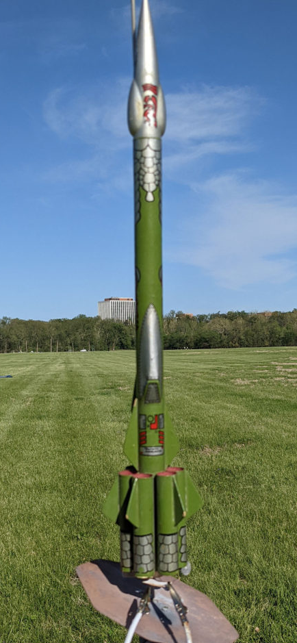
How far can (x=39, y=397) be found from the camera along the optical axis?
14828 millimetres

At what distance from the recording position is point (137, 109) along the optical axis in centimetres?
261

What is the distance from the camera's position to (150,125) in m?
2.60

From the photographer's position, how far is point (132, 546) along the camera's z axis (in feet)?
8.58

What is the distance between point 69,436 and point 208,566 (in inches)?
210

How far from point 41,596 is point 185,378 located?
15.8 metres

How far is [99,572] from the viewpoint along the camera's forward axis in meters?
3.15

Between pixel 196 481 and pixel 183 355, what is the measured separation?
41.3 meters

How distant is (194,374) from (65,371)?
8937mm

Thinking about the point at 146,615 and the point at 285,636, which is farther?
the point at 285,636

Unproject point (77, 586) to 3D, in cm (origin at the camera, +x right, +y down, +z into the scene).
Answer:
(-62, 231, 403)

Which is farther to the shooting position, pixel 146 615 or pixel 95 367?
pixel 95 367

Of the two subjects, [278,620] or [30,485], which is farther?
[30,485]

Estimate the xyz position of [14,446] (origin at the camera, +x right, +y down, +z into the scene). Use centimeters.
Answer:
(-247, 231, 845)

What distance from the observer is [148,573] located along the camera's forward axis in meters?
2.56

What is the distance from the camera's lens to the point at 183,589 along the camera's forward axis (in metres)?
3.06

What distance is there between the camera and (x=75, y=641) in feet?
11.1

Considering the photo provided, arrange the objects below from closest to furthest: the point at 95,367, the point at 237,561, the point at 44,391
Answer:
the point at 237,561 < the point at 44,391 < the point at 95,367

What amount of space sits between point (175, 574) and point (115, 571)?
0.75 metres

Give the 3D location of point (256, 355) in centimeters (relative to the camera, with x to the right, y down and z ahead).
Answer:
(914, 291, 3876)

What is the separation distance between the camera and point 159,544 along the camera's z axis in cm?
259

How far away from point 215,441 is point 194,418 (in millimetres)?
2063

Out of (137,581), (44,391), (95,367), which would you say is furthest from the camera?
(95,367)
